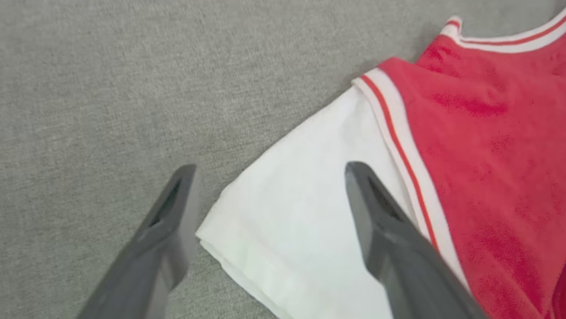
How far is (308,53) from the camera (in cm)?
22.5

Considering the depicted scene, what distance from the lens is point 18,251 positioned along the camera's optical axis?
16.7cm

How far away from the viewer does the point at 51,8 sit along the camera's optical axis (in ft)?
0.664

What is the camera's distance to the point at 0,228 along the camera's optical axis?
16.8 cm

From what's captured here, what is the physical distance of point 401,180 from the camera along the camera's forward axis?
0.667 feet

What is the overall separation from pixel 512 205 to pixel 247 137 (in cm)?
15.0

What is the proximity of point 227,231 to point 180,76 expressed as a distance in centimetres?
9.0

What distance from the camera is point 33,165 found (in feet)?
0.582

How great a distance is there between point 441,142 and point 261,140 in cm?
10.4

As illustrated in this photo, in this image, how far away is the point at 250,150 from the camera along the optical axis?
200mm

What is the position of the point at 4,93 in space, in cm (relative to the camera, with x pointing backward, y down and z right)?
(-18.4, -3.4, -14.7)

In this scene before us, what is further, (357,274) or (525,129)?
(525,129)

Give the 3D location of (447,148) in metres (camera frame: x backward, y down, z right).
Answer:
(-0.212, -0.007, 0.095)

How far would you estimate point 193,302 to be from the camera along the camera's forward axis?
17.7 cm

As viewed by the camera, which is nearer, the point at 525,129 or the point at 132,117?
the point at 132,117

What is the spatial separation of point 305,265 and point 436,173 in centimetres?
8.9

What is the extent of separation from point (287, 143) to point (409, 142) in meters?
0.070

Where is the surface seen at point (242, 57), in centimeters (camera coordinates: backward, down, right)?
(-21.5, -6.1, -2.5)

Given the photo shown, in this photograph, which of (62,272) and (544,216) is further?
(544,216)

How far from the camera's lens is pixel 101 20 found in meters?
0.205

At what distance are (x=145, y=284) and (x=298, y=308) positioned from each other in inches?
4.86
